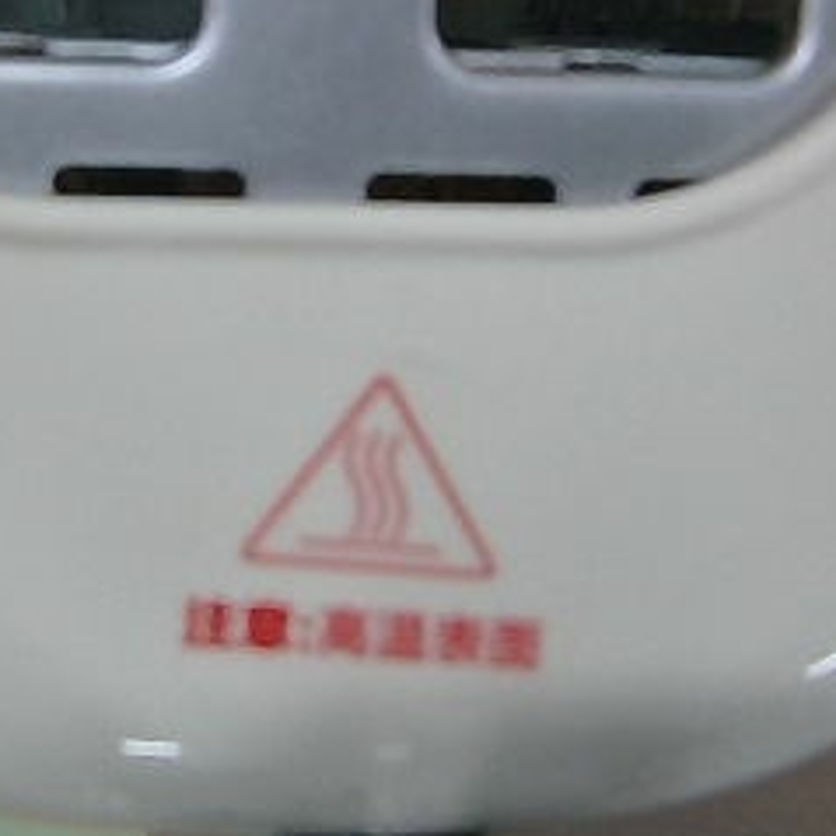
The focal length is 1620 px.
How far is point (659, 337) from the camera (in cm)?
11.4
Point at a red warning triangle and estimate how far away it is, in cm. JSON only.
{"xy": [372, 501], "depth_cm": 11.4}
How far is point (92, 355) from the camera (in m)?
0.112
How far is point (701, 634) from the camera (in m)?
0.117
